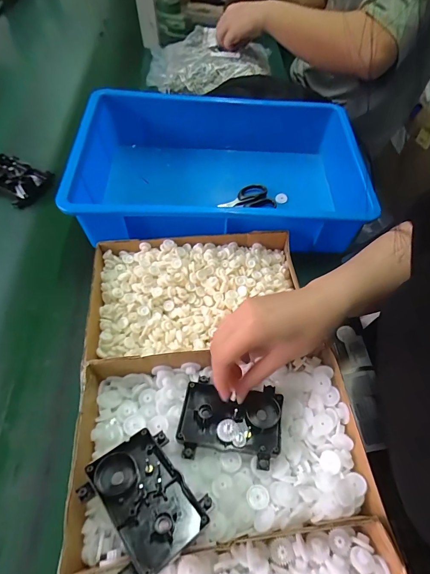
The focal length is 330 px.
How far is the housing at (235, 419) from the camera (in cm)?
34.1
